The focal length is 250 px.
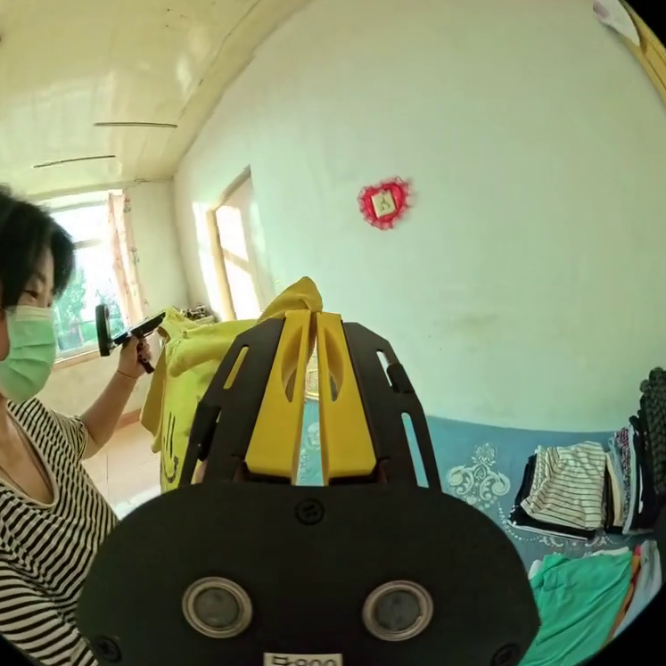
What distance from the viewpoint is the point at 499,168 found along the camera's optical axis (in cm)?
85.3

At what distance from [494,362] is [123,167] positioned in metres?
4.980

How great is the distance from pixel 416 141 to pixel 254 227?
5.734 feet

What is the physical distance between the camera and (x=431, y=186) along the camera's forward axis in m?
1.092

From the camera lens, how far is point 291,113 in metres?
1.460

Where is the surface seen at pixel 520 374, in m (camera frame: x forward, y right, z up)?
(1.054, 0.941, -0.218)

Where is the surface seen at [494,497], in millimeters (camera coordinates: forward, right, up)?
(757, 652, -656)

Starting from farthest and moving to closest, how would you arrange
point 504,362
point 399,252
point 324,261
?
point 324,261
point 399,252
point 504,362

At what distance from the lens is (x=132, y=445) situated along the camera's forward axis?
2414 millimetres

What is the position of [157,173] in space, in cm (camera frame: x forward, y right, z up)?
(302.6, -294.1, 269.6)

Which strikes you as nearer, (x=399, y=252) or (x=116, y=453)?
(x=399, y=252)

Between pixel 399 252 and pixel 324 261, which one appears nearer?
pixel 399 252

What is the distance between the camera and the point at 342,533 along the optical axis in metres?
0.043

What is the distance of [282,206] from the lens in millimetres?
1823

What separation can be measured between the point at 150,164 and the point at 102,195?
3.296ft

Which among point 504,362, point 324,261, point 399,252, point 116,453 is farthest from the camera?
point 116,453

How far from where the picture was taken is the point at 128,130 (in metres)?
1.780

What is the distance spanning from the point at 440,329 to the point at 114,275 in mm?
4333

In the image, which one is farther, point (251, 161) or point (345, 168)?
point (251, 161)

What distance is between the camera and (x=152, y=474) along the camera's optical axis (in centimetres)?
191.9

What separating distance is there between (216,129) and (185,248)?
2007mm

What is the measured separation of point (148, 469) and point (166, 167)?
14.471 feet

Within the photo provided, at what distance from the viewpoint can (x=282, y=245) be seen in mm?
1950
